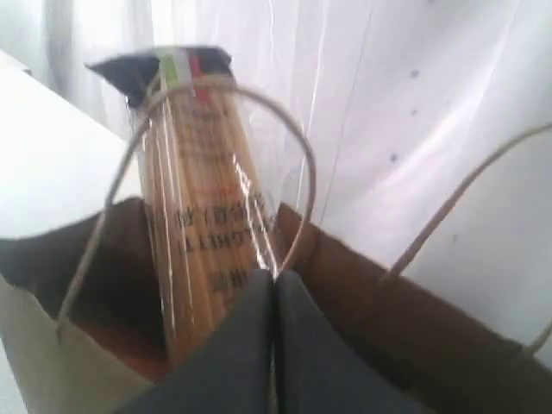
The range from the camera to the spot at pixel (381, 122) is 540 mm.
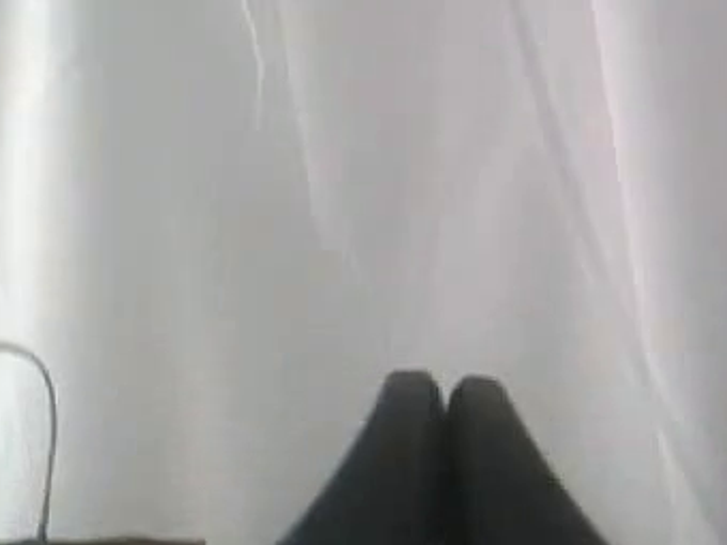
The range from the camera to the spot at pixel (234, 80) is 745 mm.
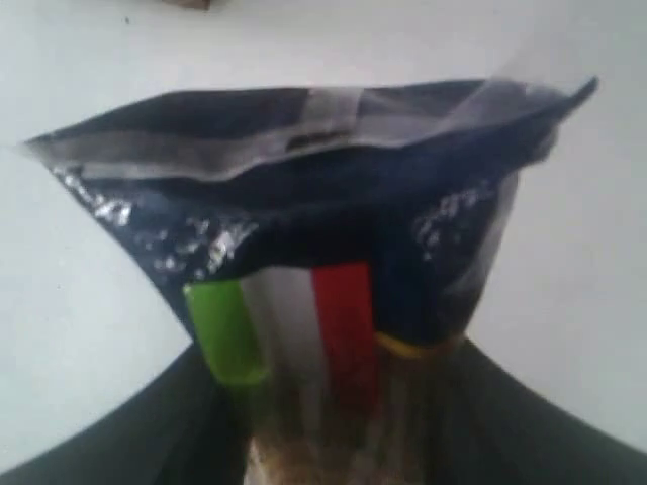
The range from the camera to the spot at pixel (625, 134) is 242 mm.
